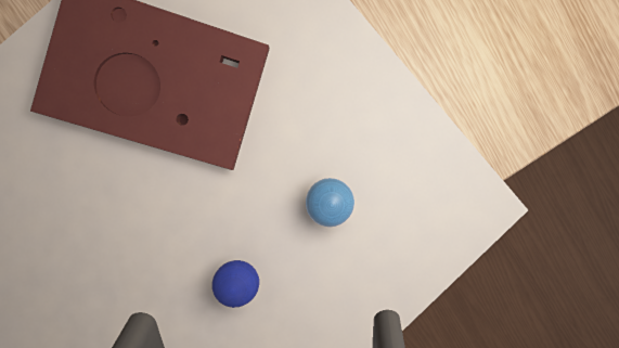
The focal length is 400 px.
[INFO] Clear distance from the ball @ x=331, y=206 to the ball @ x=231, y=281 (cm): 6.6 centimeters
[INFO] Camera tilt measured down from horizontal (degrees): 87 deg
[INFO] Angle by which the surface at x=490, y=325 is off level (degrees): 0 deg
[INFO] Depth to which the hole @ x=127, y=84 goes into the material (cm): 0.4 centimeters
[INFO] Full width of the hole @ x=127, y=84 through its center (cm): 5.3 centimeters
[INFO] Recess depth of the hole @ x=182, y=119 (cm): 1.1 centimeters
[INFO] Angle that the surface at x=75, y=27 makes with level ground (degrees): 0 deg
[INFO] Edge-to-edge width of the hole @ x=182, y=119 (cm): 1.0 centimeters
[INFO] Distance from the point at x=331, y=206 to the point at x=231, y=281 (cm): 10.2 centimeters
